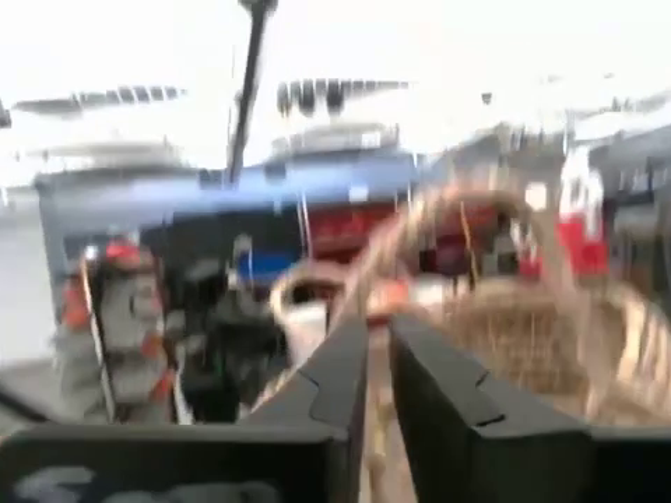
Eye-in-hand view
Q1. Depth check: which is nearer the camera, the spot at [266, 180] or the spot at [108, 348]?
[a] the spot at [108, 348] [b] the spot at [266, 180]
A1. a

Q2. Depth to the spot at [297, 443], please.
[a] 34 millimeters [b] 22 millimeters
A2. a

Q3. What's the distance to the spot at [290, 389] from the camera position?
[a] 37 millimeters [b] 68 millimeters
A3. b

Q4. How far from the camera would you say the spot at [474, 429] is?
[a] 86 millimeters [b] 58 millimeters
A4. b

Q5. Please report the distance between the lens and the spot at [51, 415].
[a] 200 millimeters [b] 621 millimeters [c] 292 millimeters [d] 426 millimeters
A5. b

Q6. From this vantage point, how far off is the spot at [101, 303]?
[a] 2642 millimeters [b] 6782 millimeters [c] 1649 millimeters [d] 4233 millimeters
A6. a

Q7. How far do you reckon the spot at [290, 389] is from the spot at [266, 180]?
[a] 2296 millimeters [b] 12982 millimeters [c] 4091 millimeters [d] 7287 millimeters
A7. c

